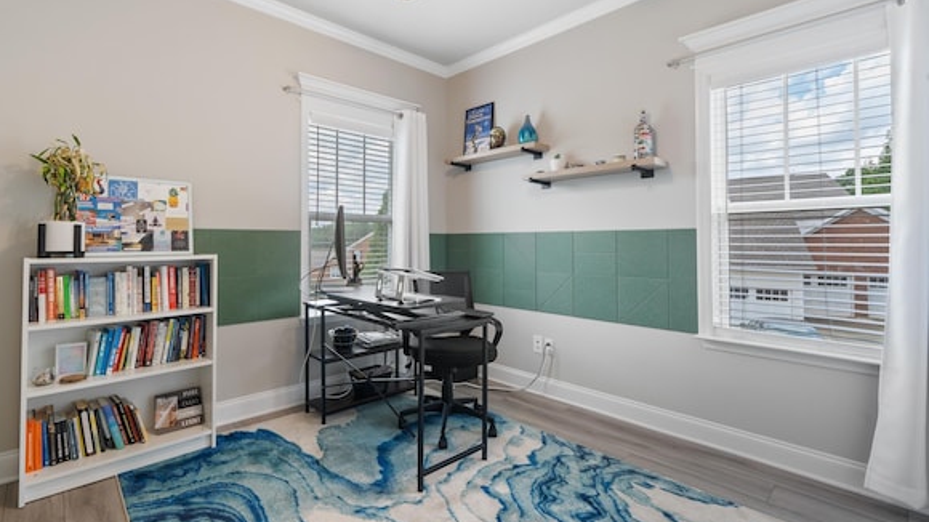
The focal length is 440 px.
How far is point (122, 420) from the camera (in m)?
2.263
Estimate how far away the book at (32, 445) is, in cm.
198.9
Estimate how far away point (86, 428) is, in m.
2.160
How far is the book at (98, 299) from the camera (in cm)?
220.1
